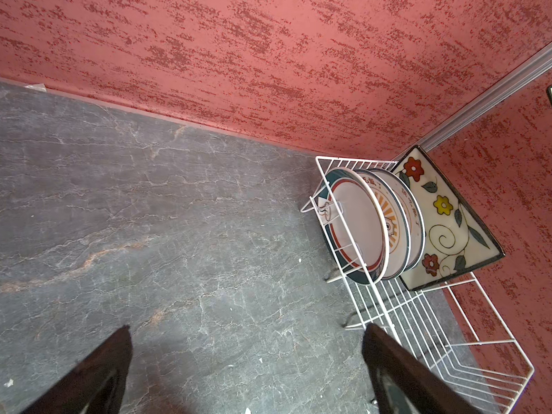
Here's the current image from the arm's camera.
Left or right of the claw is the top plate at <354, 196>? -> right
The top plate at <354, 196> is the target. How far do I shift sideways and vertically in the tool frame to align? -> 19.3 cm right / 8.1 cm down
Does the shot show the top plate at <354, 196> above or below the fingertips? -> above
